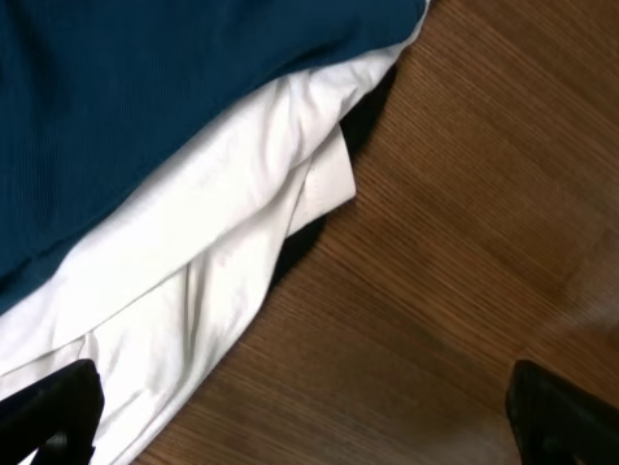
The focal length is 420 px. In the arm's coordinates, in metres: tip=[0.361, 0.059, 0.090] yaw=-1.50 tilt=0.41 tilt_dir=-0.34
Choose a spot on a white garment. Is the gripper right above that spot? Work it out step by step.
White garment: pixel (144, 307)
Going straight down, the gripper lands at: (269, 294)
Gap right in the picture ≈ -0.049 m
Gap up in the picture ≈ -0.002 m
Picture right, in the arm's axes = (cos(yaw), sin(yaw)) = (cos(-1.50), sin(-1.50)) = (0.071, -0.997)
Picture up, in the arm's axes = (-sin(yaw), cos(yaw)) = (0.997, 0.071)
Move = gap right × picture right + gap up × picture up = -0.049 × (0.071, -0.997) + (-0.002) × (0.997, 0.071) = (-0.005, 0.049) m
Target = tip + move = (0.361, 0.059) + (-0.005, 0.049) = (0.356, 0.108) m
Length of the move = √((-0.005)² + 0.049²) = 0.049 m
Lined up (within 0.02 m)? 0.049 ≥ 0.02, so no
